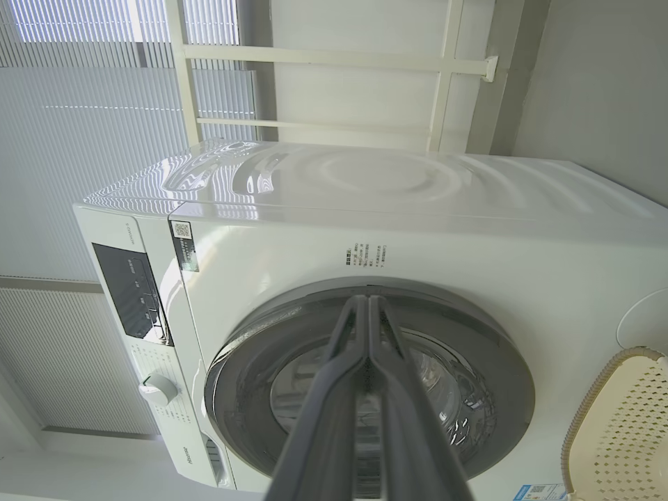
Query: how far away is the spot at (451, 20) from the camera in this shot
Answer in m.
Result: roughly 0.907 m
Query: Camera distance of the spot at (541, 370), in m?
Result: roughly 0.451 m
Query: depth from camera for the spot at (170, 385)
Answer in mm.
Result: roughly 537 mm
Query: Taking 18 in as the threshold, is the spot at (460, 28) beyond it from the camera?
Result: yep
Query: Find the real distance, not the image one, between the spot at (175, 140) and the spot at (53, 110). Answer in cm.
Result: roughly 47.6 cm
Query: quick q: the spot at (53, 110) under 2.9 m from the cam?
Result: yep
